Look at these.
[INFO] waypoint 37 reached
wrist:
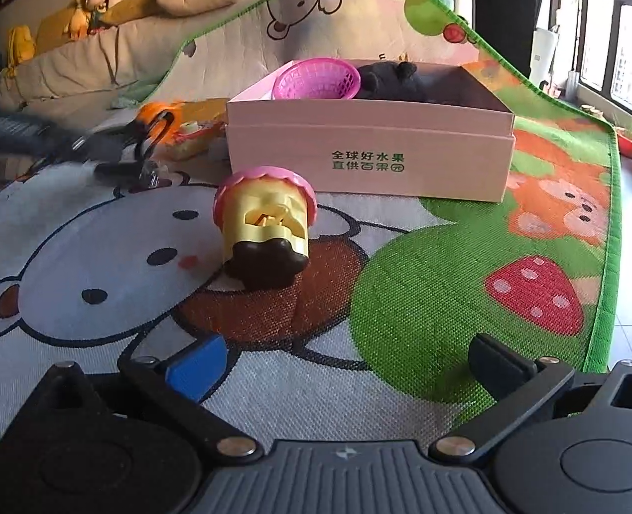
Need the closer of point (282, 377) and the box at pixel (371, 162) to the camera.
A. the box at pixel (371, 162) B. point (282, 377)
B
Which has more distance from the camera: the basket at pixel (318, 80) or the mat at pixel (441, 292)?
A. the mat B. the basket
B
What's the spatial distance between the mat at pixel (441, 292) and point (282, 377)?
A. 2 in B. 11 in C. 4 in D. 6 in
C
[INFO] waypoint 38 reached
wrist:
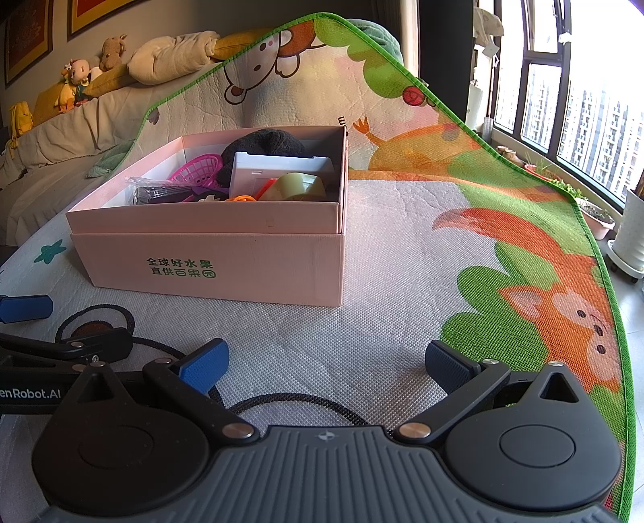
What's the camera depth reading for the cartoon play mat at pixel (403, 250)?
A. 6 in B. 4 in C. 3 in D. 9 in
D
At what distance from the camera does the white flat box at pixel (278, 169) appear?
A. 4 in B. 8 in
B
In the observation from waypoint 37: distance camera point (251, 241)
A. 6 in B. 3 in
A
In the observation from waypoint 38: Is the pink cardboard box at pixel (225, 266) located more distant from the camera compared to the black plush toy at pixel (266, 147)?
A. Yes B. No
B
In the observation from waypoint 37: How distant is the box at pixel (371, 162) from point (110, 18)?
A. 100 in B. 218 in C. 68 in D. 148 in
C
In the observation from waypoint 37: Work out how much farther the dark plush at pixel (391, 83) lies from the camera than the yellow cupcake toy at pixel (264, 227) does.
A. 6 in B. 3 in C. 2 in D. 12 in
A
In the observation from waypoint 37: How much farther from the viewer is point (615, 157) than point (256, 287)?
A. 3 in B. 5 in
B
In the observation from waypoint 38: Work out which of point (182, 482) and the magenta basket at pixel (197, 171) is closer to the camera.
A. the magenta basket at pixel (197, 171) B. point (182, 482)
B
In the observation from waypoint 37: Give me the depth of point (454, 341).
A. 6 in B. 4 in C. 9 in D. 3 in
A
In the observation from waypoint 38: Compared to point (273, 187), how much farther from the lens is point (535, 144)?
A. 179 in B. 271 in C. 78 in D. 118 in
C
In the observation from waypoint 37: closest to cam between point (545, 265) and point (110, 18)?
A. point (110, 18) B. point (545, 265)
B
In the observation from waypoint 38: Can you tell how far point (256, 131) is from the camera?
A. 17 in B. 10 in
B
